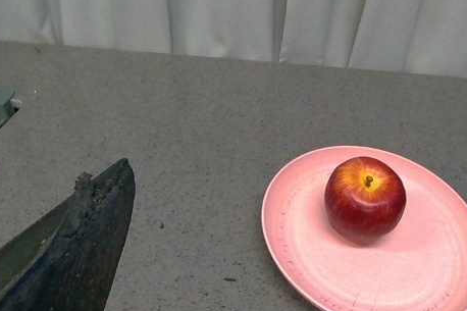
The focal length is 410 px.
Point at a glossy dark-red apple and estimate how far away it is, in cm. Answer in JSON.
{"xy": [363, 193], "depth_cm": 38.6}
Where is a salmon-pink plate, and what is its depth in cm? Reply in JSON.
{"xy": [413, 282], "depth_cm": 38.0}
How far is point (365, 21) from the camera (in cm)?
68.6
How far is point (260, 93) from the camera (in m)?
0.654
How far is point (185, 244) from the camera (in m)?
0.408
